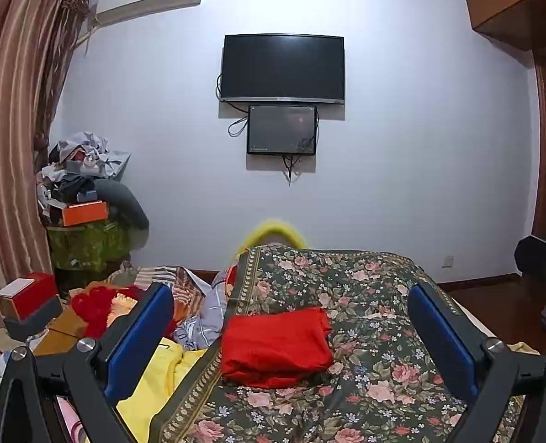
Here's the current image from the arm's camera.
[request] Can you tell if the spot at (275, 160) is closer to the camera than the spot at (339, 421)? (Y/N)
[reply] N
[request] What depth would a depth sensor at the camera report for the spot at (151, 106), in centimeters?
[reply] Around 154cm
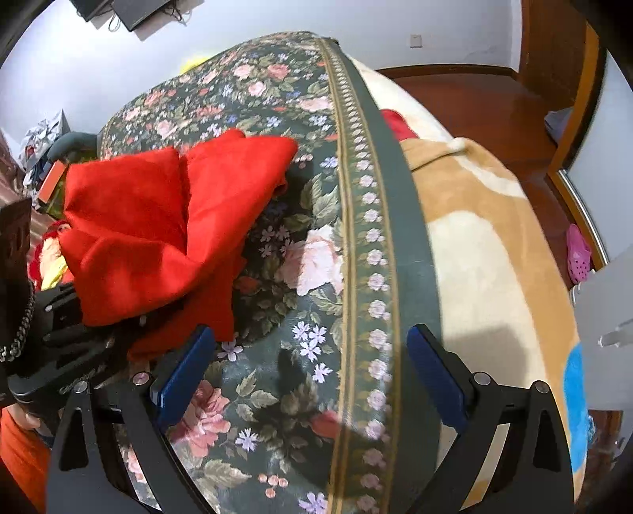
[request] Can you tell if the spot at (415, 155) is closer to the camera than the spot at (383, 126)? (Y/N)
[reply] Y
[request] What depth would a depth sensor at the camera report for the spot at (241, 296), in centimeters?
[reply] Around 19cm
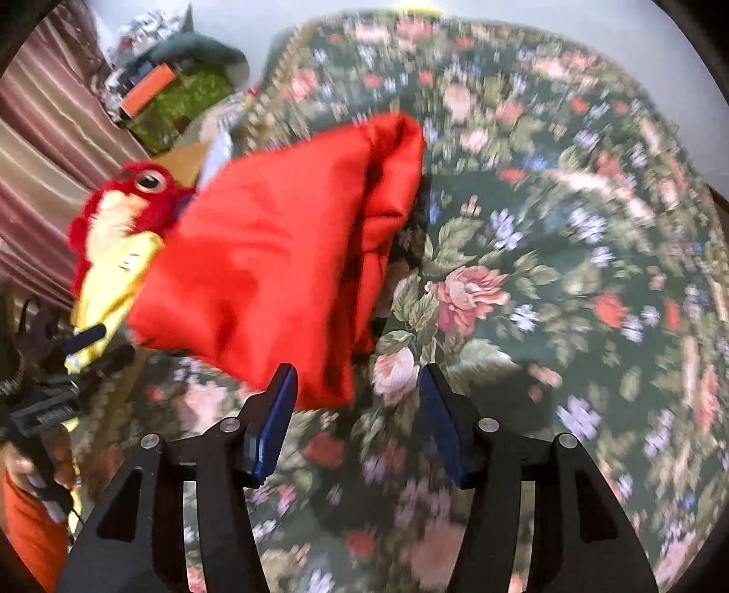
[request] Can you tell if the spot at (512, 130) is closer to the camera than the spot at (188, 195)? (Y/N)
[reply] Y
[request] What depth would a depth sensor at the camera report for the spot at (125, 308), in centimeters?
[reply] Around 25cm
